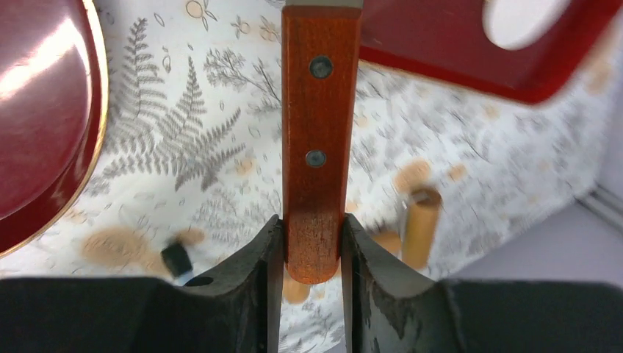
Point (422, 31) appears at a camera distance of 21.6 cm.
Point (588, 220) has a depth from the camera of 45.6 cm.
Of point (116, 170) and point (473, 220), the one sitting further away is point (473, 220).
